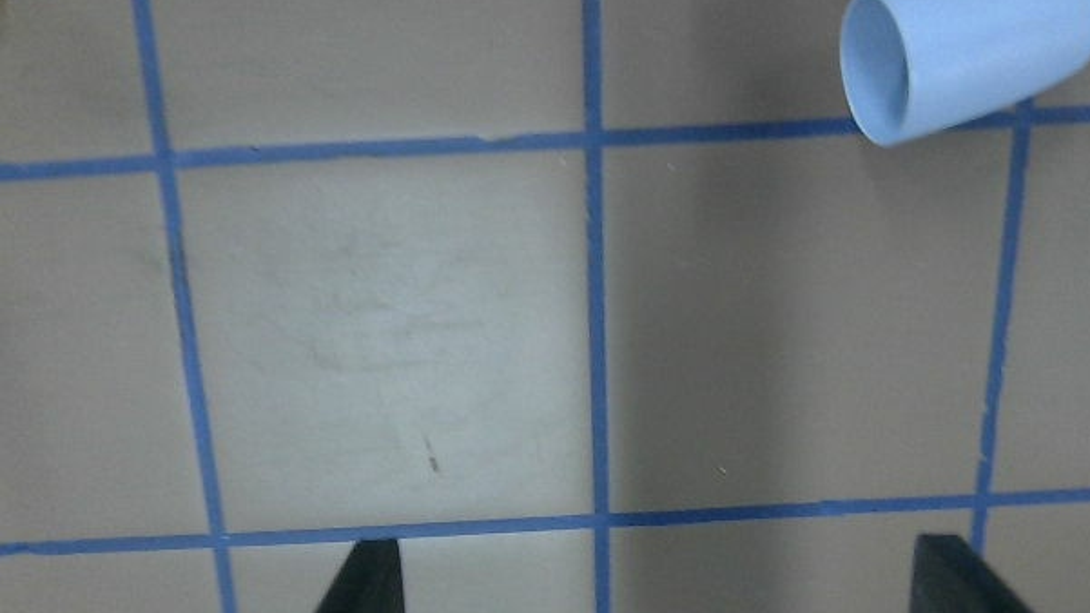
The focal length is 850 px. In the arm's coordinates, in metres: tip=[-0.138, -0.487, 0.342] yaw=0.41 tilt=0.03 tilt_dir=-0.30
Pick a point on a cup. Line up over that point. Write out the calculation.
Cup: pixel (940, 51)
Spot straight below the gripper: (613, 281)
Gap right in the image ≈ 0.151 m
Gap up in the image ≈ 0.117 m
Image right, in the arm's axes = (cos(yaw), sin(yaw)) = (cos(0.41), sin(0.41)) = (0.917, 0.399)
Image up, in the arm's axes = (-sin(yaw), cos(yaw)) = (-0.399, 0.917)
Move = gap right × image right + gap up × image up = 0.151 × (0.917, 0.399) + 0.117 × (-0.399, 0.917) = (0.092, 0.168) m
New position = tip + move = (-0.138, -0.487) + (0.092, 0.168) = (-0.046, -0.319) m
Distance to move = √(0.092² + 0.168²) = 0.192 m
Lined up before the move (within 0.02 m)? 0.192 ≥ 0.02, so no
